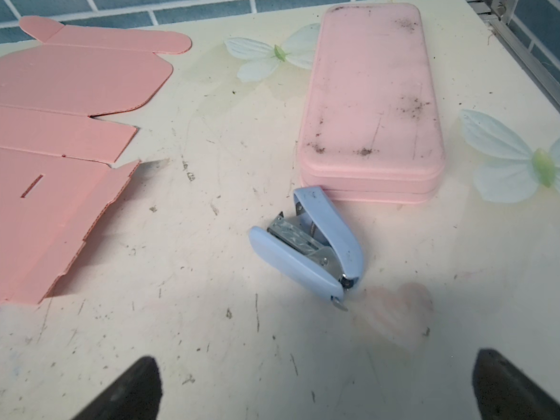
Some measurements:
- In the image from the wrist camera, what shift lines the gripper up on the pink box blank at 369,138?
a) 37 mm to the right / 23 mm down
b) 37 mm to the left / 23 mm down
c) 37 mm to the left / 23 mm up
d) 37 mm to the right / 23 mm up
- d
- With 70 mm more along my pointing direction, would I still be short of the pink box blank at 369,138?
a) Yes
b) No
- a
